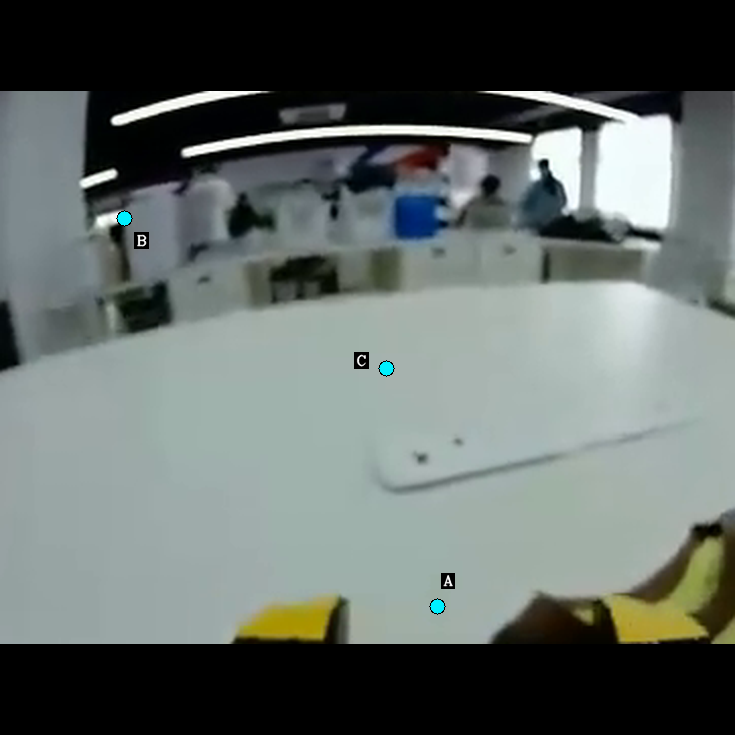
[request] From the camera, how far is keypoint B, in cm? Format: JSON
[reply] {"answer_cm": 179.9}
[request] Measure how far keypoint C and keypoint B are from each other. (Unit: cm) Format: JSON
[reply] {"answer_cm": 197.5}
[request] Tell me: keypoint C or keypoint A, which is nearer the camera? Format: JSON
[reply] {"answer": "keypoint A"}
